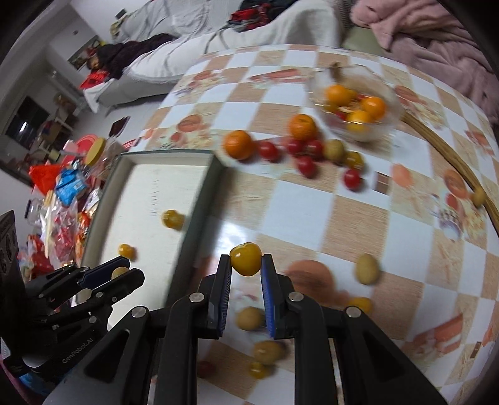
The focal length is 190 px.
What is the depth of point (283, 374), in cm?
14.0
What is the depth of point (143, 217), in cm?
25.3
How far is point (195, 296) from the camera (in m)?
0.080
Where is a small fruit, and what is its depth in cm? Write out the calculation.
Location: (246, 255)
Edges: (241, 244), (252, 275)
Size in pixels = √((252 - 241)² + (275 - 244)²) = 33 px
True size ≈ 2.1 cm
Distance = focal length · true size / size in pixels = 190 · 2.1 / 33 = 12.1 cm
